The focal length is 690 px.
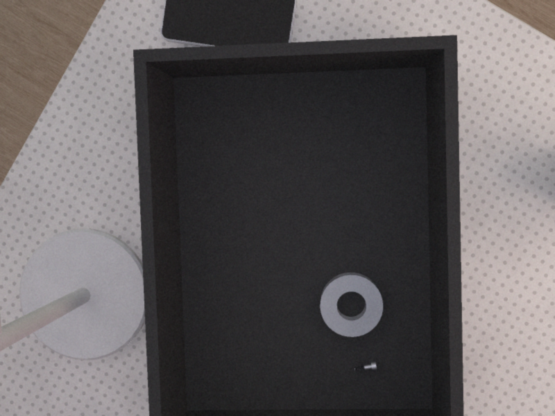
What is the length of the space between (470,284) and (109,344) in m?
0.409

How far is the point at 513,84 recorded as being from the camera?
0.739m

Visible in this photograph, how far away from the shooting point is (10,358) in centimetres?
79.8

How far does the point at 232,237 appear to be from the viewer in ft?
2.519

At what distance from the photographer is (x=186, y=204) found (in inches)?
30.28

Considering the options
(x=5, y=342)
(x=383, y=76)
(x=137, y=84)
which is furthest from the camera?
(x=383, y=76)

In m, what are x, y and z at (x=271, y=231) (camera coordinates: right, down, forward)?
(-0.007, 0.026, 0.764)

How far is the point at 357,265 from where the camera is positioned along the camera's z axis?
76.0 centimetres

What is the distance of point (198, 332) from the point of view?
777 mm

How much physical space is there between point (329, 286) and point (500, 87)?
0.283 meters

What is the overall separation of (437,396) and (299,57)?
379 mm

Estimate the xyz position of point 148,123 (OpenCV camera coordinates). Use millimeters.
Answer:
(-122, -80, 649)

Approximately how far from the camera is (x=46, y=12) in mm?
1605

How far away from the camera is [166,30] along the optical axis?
754 mm

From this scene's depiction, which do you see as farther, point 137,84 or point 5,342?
point 137,84

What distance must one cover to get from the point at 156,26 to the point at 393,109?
0.913 ft

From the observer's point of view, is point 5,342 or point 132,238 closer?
point 5,342

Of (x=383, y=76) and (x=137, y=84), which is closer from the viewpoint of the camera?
(x=137, y=84)

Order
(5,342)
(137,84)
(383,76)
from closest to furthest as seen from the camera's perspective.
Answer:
(5,342)
(137,84)
(383,76)

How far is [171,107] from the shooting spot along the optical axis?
0.745 m

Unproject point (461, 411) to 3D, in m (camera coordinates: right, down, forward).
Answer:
(0.173, 0.191, 0.644)

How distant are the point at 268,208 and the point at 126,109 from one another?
195mm

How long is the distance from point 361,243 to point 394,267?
0.145ft
